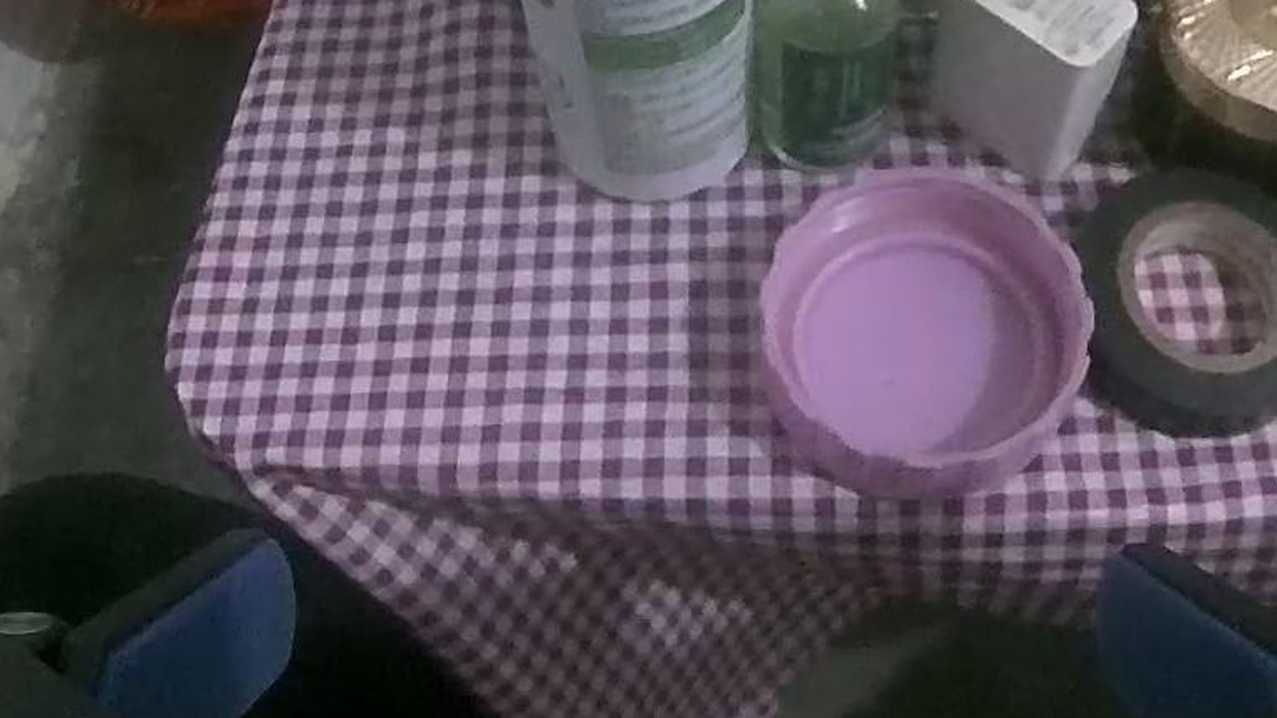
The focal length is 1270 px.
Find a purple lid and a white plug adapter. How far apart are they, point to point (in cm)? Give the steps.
Purple lid: at (923, 334), depth ≈ 27.4 cm
White plug adapter: at (1032, 49), depth ≈ 26.5 cm
Difference in the image plane ≈ 6.6 cm
Depth difference = 27.4 - 26.5 = 0.9 cm
Straight-line distance = √(difference in the image plane² + depth difference²) = √(6.6² + 0.9²) = 6.7 cm
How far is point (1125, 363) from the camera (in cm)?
25.9
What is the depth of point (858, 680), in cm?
72.2
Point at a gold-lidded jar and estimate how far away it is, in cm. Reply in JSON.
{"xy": [1264, 66], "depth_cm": 26.1}
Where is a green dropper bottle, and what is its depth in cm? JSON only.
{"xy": [831, 24], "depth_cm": 25.8}
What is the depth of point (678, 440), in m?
0.270
